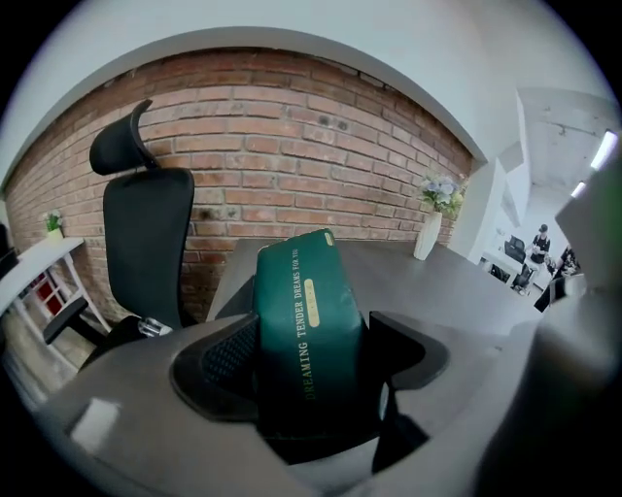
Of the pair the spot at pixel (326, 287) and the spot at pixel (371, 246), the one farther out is the spot at pixel (371, 246).
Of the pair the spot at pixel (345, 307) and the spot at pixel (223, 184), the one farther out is the spot at pixel (223, 184).
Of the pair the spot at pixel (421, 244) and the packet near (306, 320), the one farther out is the spot at pixel (421, 244).
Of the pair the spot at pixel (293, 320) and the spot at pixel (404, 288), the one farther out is the spot at pixel (404, 288).
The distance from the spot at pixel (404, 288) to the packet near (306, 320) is 0.38m.
